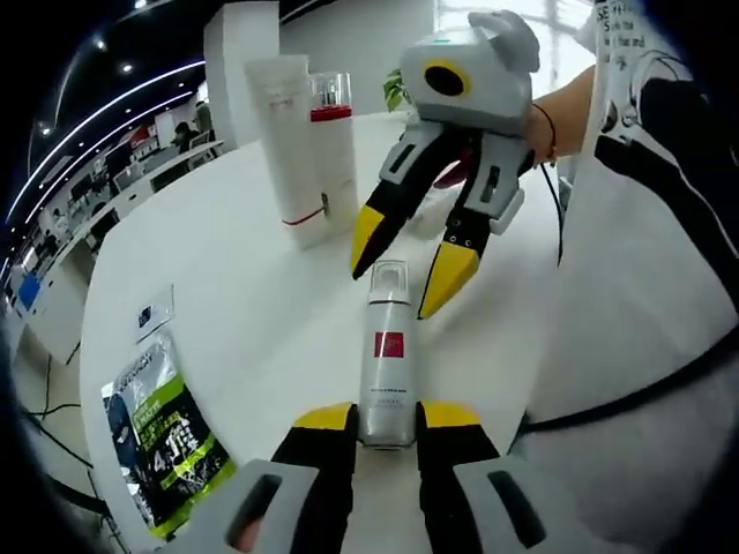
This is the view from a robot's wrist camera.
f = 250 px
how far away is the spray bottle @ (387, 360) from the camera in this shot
114 millimeters

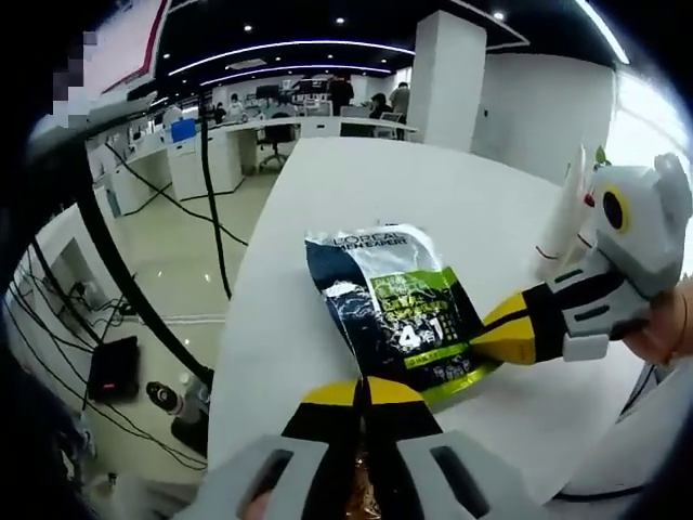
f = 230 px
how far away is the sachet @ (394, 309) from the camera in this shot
144 millimeters

